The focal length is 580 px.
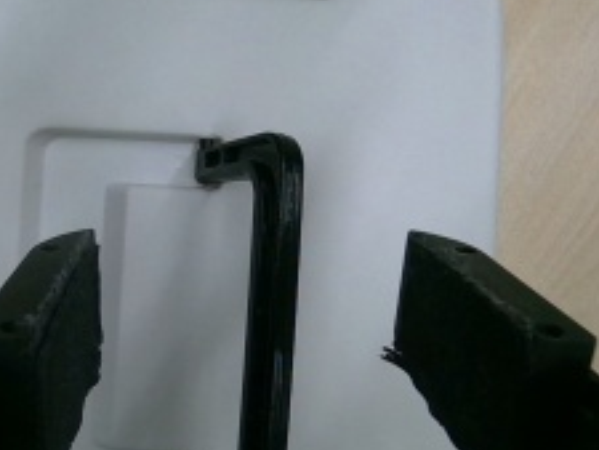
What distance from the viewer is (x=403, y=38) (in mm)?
182

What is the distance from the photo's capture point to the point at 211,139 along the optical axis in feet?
0.564

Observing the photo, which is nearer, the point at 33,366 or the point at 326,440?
the point at 33,366

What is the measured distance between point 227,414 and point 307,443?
0.084ft

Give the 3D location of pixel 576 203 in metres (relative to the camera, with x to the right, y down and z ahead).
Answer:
(0.093, -0.007, 0.216)

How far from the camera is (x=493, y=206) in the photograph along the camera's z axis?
18.5cm

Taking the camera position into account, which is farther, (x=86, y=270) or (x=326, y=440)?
(x=326, y=440)

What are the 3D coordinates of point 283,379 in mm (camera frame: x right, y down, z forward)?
(-4, 34, 128)

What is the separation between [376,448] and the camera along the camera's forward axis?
17.8cm

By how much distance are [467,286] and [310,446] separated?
0.106 meters

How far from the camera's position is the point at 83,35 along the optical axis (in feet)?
0.549

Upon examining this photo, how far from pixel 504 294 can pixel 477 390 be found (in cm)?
1.4

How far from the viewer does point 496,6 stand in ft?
0.615

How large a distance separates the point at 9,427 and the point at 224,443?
113 millimetres

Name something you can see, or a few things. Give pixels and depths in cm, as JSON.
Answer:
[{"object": "white lid", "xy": [379, 75], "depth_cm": 18.1}]

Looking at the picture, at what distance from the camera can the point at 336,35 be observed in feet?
0.587

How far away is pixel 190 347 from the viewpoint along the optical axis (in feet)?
0.560
